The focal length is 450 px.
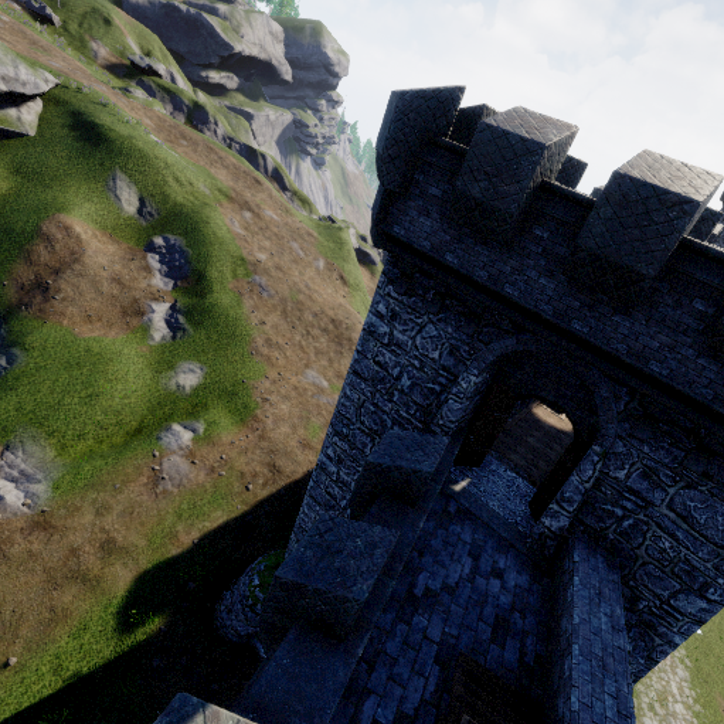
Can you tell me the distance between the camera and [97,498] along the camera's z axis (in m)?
20.3

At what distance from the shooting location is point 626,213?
6960 mm

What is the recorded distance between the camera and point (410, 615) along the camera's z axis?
781cm

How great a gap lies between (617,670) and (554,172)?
866cm

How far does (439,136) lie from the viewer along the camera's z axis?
9.30 m

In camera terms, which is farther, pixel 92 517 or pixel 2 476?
pixel 2 476

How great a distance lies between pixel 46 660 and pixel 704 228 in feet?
85.0

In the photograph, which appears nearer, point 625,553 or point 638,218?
point 638,218

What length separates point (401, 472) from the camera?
27.5ft

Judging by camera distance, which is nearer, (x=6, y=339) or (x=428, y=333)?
(x=428, y=333)

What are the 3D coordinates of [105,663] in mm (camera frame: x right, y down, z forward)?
(-8541, 10144, 15548)

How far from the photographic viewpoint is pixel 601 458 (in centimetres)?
875

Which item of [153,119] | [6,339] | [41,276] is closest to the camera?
[6,339]

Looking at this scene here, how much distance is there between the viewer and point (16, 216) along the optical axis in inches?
1276

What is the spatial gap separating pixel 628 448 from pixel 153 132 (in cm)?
5102

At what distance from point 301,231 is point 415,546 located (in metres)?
40.4

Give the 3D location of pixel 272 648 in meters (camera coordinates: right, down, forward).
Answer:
(-1.20, 3.90, 6.15)

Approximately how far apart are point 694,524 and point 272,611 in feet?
25.2

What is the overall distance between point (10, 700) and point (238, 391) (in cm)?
1661

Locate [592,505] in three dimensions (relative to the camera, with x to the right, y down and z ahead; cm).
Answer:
(488, 301, 913)

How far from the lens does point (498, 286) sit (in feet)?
29.6

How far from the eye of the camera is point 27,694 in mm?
14378

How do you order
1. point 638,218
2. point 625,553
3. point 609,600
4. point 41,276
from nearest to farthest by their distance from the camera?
1. point 638,218
2. point 609,600
3. point 625,553
4. point 41,276
